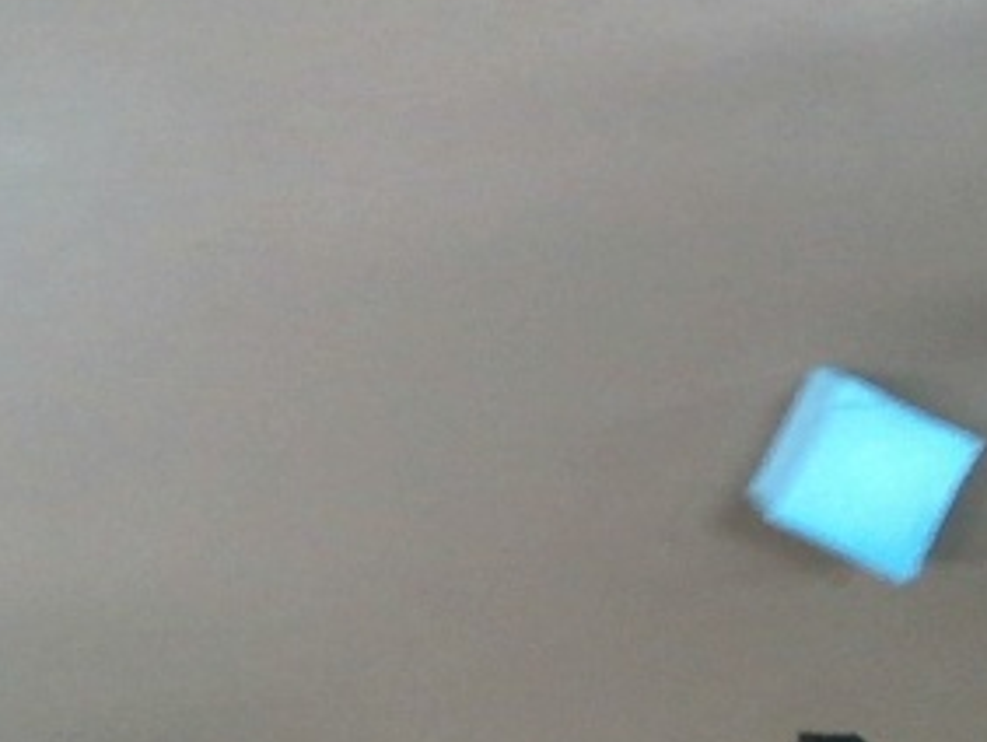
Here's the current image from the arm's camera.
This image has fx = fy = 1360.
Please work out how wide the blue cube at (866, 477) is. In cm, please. 7.6 cm
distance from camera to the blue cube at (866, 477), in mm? 552 mm
